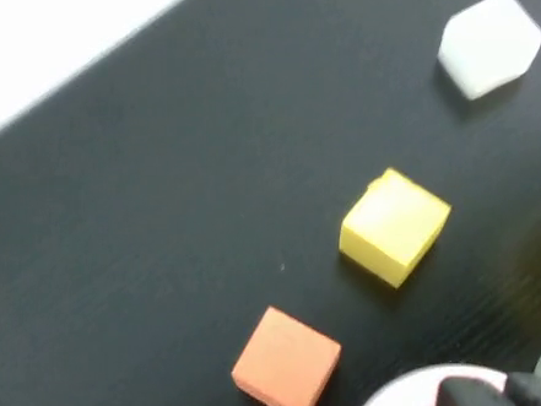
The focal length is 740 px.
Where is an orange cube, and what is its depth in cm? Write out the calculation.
Pixel: (286, 363)
Endpoints: (265, 403), (307, 327)
Size in pixels = √((307 - 265)² + (403 - 327)²) = 87 px
Real size ≈ 3.9 cm
Depth = focal length · real size / size in pixels = 740 · 3.9 / 87 = 33.2 cm
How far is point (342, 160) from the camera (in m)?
0.44
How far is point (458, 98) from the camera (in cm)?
44.1
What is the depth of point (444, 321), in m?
0.39
